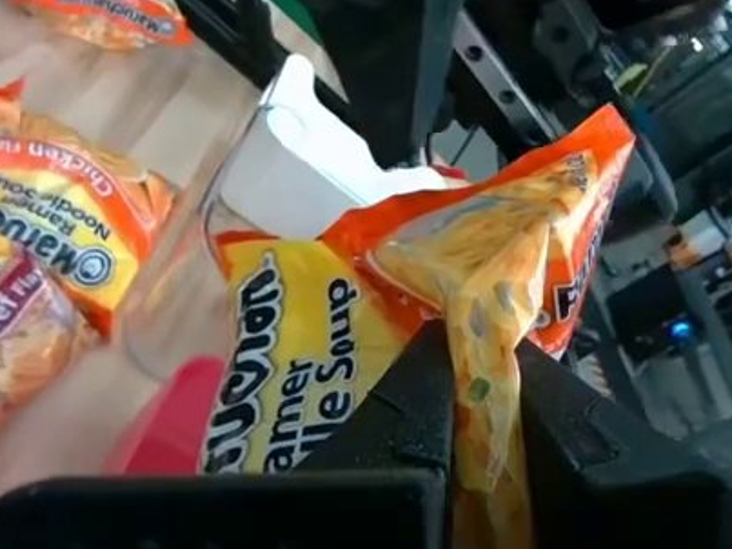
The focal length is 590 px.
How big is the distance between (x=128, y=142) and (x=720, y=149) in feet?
18.873

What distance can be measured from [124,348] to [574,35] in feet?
0.933

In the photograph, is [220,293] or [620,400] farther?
[620,400]

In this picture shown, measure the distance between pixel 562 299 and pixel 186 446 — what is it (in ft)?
0.670

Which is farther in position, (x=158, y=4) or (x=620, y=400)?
(x=620, y=400)

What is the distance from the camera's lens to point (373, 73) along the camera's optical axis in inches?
5.71

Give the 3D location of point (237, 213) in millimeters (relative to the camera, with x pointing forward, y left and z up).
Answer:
(474, 99, 48)

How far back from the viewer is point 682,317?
3.449 m

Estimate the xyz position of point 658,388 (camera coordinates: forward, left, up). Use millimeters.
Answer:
(3529, -1810, -703)

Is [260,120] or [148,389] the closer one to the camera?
[148,389]

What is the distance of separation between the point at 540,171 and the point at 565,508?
0.267 ft

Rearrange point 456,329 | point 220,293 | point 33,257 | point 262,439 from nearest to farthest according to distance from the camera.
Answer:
point 456,329
point 262,439
point 33,257
point 220,293

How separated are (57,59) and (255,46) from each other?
197 millimetres

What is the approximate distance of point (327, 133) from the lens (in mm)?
498

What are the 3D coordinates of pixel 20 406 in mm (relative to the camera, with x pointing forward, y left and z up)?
(278, 151, -58)

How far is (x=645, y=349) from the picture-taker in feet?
11.866

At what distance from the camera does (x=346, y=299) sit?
133 mm

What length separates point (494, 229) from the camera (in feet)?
0.363

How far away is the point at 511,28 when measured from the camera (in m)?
0.190

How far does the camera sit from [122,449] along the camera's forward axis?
276mm

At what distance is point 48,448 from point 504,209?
0.266m

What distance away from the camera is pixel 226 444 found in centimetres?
12.0

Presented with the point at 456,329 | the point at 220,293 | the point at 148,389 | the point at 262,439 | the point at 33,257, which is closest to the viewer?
the point at 456,329
